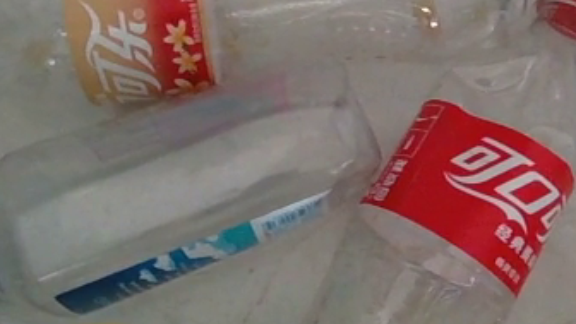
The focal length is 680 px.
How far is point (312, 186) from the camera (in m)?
0.220
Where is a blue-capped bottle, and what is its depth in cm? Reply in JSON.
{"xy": [126, 228], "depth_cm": 20.6}
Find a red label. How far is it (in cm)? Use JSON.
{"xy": [470, 192], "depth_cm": 21.4}
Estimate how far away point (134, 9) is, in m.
0.218
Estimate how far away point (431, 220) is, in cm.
21.2
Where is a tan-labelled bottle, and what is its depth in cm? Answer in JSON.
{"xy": [143, 23], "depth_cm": 21.9}
